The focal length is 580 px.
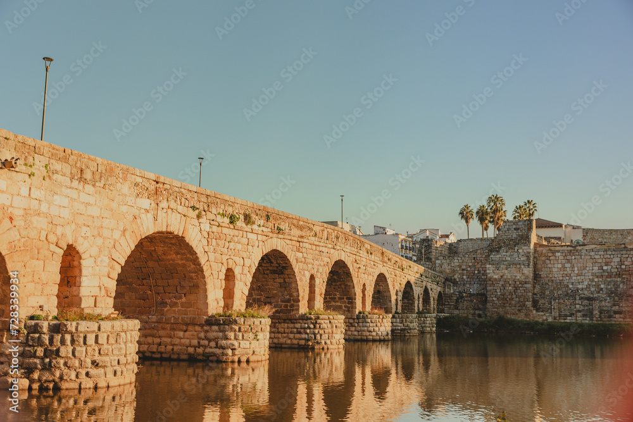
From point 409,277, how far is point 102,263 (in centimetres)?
2644

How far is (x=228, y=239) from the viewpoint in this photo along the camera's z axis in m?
16.0

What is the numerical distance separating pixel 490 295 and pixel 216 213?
1264 inches

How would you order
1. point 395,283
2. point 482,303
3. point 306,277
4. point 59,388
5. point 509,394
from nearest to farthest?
point 59,388, point 509,394, point 306,277, point 395,283, point 482,303

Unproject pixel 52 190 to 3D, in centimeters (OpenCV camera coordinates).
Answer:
(-483, -38, 1066)

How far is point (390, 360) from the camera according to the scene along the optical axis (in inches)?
717

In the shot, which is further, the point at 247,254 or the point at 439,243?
the point at 439,243

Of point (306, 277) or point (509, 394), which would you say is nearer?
point (509, 394)

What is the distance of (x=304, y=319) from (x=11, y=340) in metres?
11.4

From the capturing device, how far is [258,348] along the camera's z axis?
15633mm

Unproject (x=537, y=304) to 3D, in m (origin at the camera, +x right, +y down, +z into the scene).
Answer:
(15.98, 6.77, 42.09)

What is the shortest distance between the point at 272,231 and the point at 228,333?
4170 millimetres

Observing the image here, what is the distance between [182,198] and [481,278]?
3705 cm

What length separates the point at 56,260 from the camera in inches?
419

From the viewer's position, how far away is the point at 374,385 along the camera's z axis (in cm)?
1269

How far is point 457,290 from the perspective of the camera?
47.5 meters

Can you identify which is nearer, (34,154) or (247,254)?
(34,154)

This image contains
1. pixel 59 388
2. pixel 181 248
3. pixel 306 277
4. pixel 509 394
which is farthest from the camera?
pixel 306 277

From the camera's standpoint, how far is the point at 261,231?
1766 cm

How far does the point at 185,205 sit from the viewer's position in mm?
14375

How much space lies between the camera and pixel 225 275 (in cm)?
1616

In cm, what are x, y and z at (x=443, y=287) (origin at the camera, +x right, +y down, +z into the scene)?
(1044, 630, 4797)

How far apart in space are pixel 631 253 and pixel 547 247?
5.62 meters
